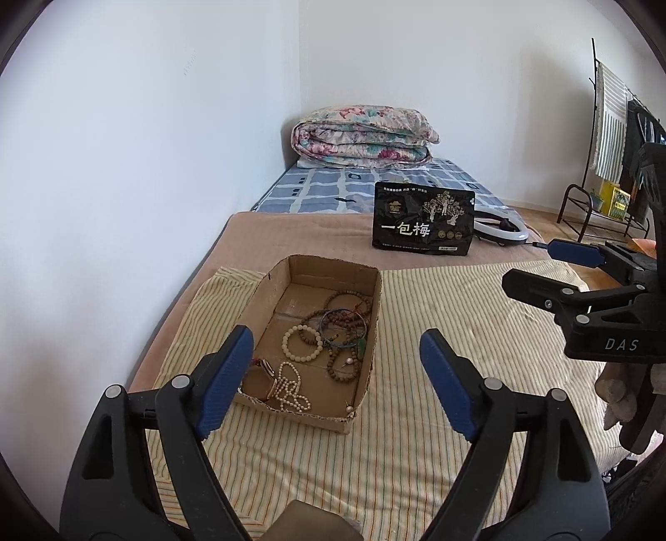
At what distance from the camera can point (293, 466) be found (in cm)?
21.1

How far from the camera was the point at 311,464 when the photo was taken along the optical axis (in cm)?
21.8

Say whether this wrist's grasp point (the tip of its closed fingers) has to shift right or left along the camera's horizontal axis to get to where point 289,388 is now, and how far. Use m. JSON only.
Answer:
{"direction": "left", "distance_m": 0.055}

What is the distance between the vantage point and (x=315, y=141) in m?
1.159

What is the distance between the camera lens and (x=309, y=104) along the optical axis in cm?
145.1

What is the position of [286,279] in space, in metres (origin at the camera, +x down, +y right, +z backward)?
(0.029, -0.084, -0.446)

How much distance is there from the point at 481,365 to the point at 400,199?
373 millimetres

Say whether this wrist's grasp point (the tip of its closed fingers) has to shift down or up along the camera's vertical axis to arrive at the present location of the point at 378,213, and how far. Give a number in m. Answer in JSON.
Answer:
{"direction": "up", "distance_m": 0.142}

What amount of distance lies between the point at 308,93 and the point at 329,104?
15.6cm

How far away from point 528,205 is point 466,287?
1.961 meters

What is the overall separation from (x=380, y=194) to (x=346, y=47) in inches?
54.83

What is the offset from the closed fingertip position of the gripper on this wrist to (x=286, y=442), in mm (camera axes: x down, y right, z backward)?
(173, -55, -109)

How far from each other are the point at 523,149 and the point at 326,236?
1892 mm

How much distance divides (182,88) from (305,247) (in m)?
0.461

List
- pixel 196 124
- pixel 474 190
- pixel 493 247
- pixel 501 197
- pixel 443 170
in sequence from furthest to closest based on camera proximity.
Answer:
pixel 501 197 → pixel 443 170 → pixel 474 190 → pixel 493 247 → pixel 196 124

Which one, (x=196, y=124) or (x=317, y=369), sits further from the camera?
(x=196, y=124)

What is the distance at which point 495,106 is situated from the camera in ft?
4.305

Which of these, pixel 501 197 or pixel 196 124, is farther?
pixel 501 197

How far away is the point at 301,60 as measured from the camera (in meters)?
1.273

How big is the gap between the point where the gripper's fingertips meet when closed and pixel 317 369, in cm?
22.0

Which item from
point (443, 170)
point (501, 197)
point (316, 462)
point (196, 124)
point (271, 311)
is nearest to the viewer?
point (316, 462)

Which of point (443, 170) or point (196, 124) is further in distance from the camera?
point (443, 170)

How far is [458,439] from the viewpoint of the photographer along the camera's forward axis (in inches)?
8.99

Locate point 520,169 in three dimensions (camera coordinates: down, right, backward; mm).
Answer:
(-743, 1478, -1544)

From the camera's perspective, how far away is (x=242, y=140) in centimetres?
71.1

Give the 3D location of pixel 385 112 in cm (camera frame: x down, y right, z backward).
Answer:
(-73.2, 25.2, -107.7)

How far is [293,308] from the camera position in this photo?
0.411m
